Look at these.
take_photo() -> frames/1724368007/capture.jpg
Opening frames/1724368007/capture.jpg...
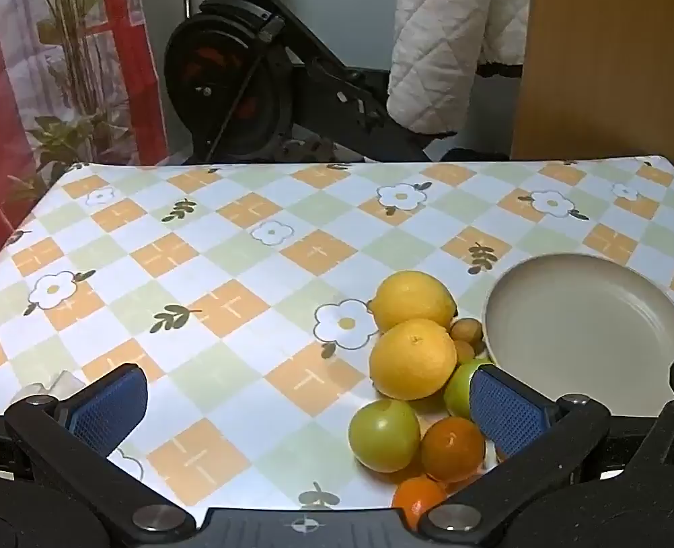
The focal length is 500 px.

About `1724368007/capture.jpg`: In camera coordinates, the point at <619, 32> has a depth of fifty-eight centimetres.
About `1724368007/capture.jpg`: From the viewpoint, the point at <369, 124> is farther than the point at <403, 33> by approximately thirty-three centimetres.
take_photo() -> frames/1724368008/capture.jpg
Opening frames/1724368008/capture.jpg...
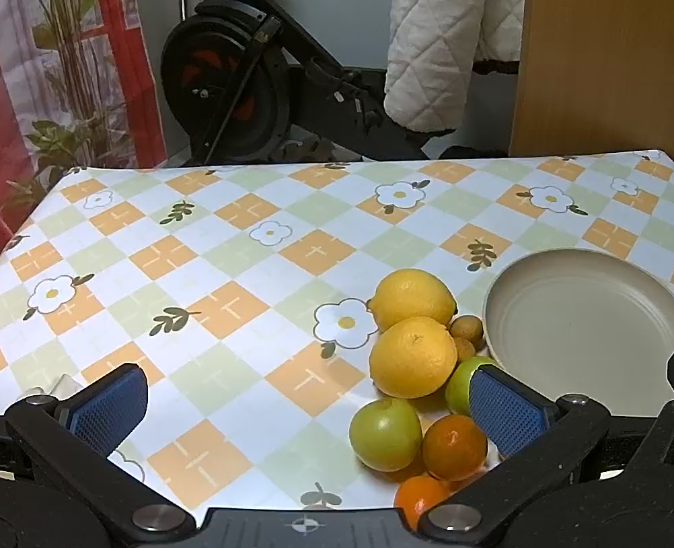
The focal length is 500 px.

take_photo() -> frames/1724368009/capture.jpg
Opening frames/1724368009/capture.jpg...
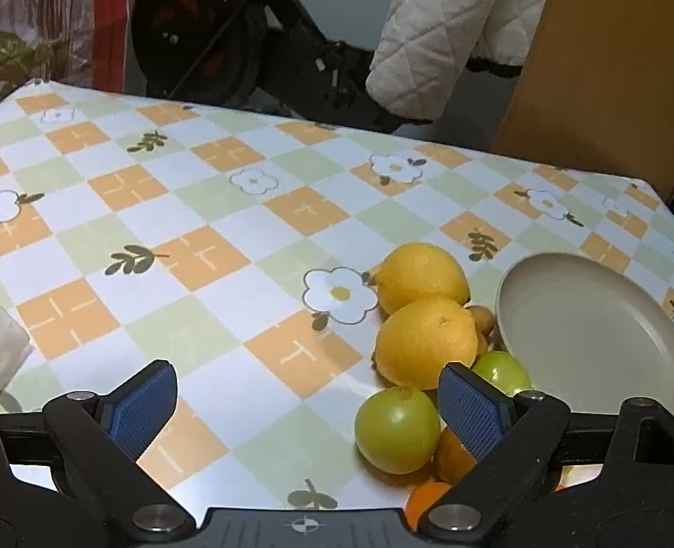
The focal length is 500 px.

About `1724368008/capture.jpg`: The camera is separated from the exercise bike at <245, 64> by one hundred twenty-four centimetres.
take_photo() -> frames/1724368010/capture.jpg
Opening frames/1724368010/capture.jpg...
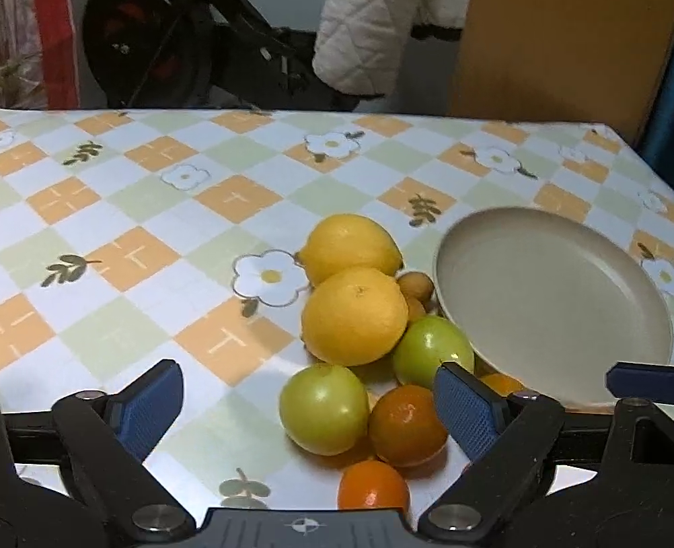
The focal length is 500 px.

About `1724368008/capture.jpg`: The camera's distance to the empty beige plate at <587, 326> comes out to thirty-nine centimetres.
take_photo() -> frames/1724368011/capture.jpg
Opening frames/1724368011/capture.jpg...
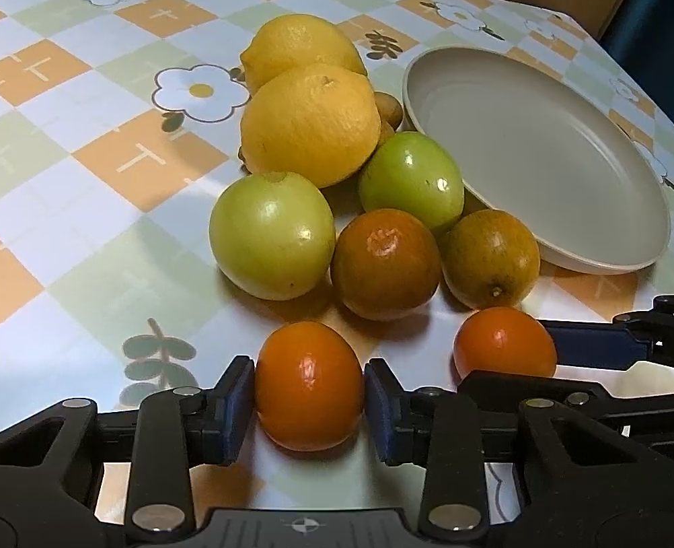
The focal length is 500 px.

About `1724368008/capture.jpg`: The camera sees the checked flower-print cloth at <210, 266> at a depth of forty-eight centimetres.
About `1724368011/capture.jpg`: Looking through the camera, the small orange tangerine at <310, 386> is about fourteen centimetres away.
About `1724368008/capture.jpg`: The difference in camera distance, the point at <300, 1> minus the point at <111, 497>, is one hundred thirty-two centimetres.
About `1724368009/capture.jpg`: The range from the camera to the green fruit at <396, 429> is twenty-five centimetres.
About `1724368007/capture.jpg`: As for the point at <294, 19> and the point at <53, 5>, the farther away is the point at <294, 19>.
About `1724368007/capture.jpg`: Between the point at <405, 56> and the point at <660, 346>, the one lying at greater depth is the point at <405, 56>.
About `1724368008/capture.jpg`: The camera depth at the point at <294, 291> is forty-five centimetres.
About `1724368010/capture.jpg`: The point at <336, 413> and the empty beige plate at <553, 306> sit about twenty centimetres from each other.
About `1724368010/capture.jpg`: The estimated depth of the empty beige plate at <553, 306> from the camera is thirty-six centimetres.
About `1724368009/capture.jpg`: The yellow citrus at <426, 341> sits twenty-eight centimetres from the camera.
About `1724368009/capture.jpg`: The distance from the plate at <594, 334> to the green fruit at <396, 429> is twenty-three centimetres.
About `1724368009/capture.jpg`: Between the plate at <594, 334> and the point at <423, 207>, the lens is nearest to the plate at <594, 334>.
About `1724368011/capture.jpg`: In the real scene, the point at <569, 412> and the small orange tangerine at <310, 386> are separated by seven centimetres, point to point.
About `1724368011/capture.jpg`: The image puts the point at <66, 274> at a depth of eighteen centimetres.
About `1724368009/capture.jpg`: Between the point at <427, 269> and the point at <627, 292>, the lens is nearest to the point at <427, 269>.
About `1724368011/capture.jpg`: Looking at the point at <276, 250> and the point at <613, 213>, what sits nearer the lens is the point at <276, 250>.
